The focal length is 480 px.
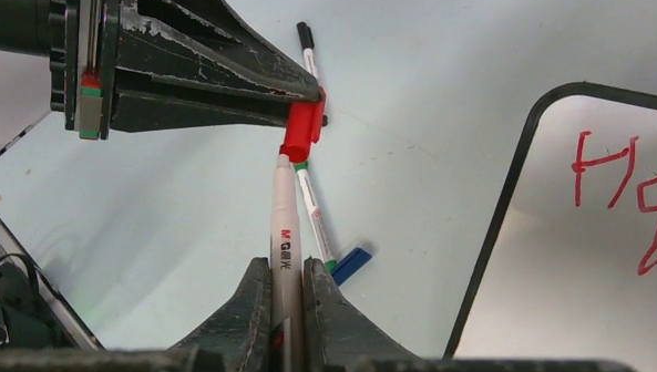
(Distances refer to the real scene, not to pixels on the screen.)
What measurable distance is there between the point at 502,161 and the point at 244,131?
0.794 ft

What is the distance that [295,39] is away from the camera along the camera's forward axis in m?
0.535

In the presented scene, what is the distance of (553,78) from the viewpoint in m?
0.453

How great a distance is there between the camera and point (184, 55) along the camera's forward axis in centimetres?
16.9

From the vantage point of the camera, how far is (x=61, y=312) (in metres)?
0.403

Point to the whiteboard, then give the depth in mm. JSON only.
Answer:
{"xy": [617, 313], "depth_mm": 246}

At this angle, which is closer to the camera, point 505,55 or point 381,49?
point 505,55

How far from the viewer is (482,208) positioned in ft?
1.298

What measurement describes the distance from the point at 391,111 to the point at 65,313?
0.352 meters

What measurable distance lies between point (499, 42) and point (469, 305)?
30.6 centimetres

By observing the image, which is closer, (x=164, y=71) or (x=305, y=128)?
(x=164, y=71)

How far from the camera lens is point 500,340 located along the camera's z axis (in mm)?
275

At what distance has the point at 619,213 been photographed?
0.235 meters

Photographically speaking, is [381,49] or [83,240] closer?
[83,240]

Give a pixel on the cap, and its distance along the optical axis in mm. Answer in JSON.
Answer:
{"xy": [304, 131], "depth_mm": 195}

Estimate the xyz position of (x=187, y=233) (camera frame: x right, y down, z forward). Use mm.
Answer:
(-130, 43, 427)

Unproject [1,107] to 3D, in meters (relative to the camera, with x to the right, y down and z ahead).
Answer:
(-0.407, -0.098, 0.566)

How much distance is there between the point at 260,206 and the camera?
42.9cm

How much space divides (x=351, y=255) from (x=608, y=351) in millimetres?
184

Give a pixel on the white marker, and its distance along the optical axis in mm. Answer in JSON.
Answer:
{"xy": [285, 247], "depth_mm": 137}
